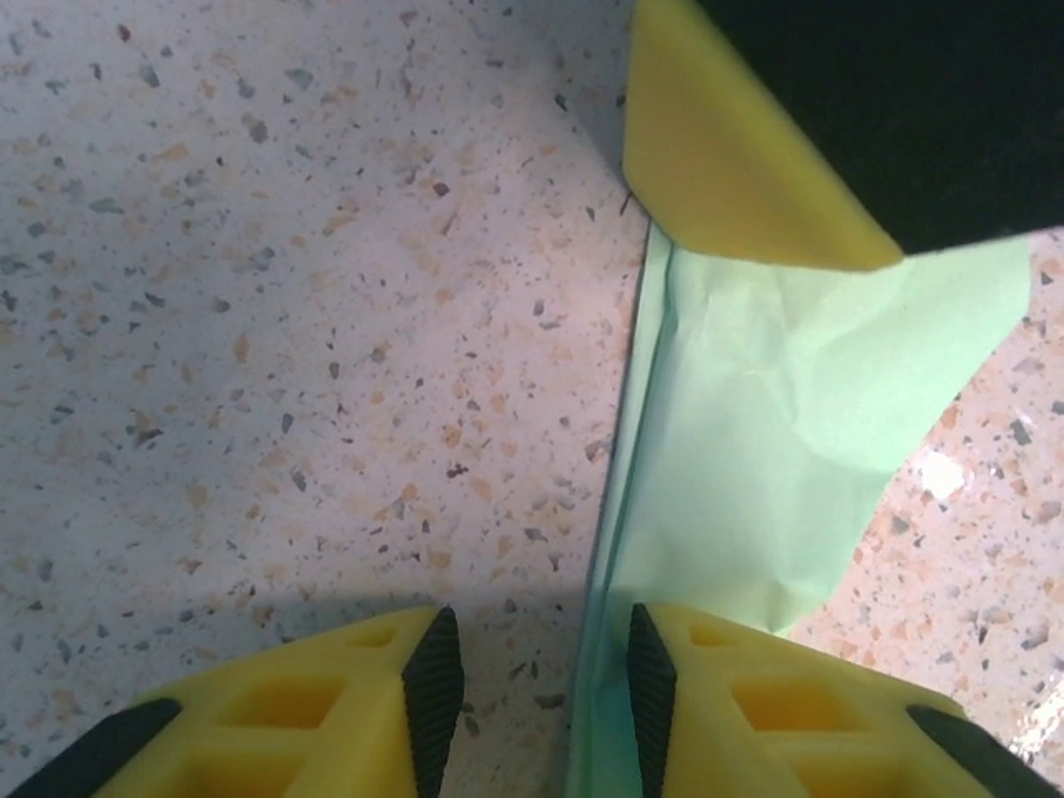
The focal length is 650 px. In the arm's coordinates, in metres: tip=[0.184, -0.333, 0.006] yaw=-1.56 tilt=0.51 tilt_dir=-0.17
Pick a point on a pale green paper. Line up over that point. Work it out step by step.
Pale green paper: pixel (785, 386)
Going straight down, the gripper lands at: (540, 633)
Offset right in the picture ≈ 0.036 m
Offset up in the picture ≈ 0.036 m
Picture right, in the arm's axes = (cos(yaw), sin(yaw)) = (cos(-1.56), sin(-1.56)) = (0.011, -1.000)
Picture up, in the arm's axes = (-sin(yaw), cos(yaw)) = (1.000, 0.011)
Move = offset right × picture right + offset up × picture up = 0.036 × (0.011, -1.000) + 0.036 × (1.000, 0.011) = (0.036, -0.036) m
Goal = tip + move = (0.184, -0.333) + (0.036, -0.036) = (0.220, -0.369) m
Distance to move = √(0.036² + (-0.036)²) = 0.051 m
Lined up to begin with (within 0.02 m)? 0.051 ≥ 0.02, so no
